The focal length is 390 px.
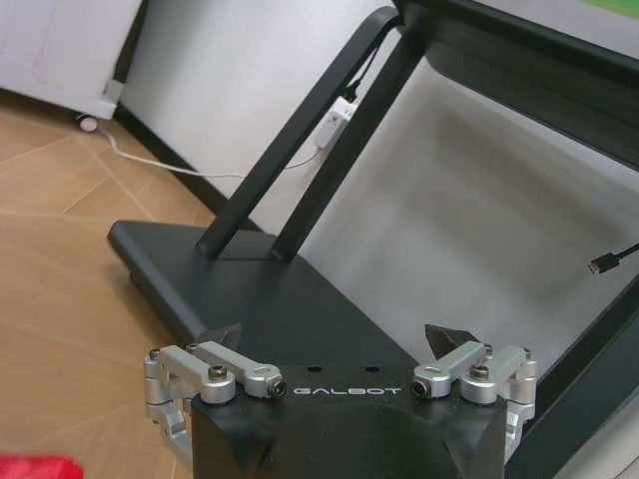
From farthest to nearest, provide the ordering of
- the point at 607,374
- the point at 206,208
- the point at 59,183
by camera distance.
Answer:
the point at 206,208 → the point at 59,183 → the point at 607,374

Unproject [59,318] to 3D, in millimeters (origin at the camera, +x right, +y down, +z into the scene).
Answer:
(-321, 98, 490)

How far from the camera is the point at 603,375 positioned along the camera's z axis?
0.50 m

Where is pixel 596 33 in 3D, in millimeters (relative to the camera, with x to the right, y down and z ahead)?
(481, -355, 662)

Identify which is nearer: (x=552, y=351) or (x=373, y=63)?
(x=552, y=351)

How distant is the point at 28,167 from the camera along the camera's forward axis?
753mm

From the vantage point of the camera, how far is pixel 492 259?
737 millimetres

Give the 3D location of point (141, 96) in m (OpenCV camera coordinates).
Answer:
(-0.557, -0.468, 1.254)

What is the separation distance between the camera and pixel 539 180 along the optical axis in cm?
70.1

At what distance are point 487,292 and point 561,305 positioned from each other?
0.398 ft

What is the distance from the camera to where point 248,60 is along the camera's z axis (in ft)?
3.40

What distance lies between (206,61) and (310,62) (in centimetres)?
35.4

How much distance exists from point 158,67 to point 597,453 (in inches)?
55.22

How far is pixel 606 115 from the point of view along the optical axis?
495mm

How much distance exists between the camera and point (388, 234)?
84.0 cm

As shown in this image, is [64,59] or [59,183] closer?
[59,183]

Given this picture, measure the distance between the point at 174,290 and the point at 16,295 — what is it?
187 mm

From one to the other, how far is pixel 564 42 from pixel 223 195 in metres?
0.83

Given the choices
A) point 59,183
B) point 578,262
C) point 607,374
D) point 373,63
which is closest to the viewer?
point 607,374

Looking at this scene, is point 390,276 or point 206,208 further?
point 206,208

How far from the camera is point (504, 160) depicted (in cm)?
73.1

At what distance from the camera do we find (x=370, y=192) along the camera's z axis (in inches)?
33.93

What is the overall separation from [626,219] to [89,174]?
3.446ft
